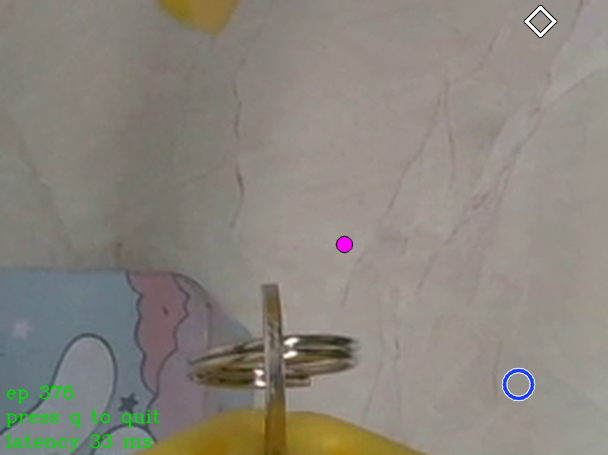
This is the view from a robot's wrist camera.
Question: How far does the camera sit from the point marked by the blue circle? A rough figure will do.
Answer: 32 cm

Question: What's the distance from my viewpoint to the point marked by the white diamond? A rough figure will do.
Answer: 35 cm

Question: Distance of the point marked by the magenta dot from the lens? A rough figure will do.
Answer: 34 cm

